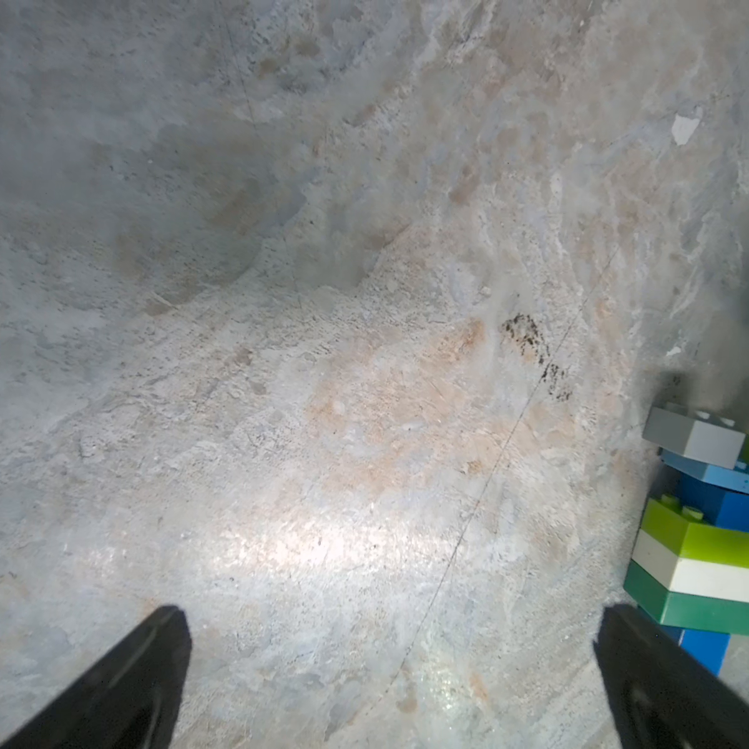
The lateral shift required before the jaws line up with the green block at <677, 610> is 0.160m right.
Looking down the gripper's axis, the fingertips are behind the green block at <677, 610> by 0.095m.
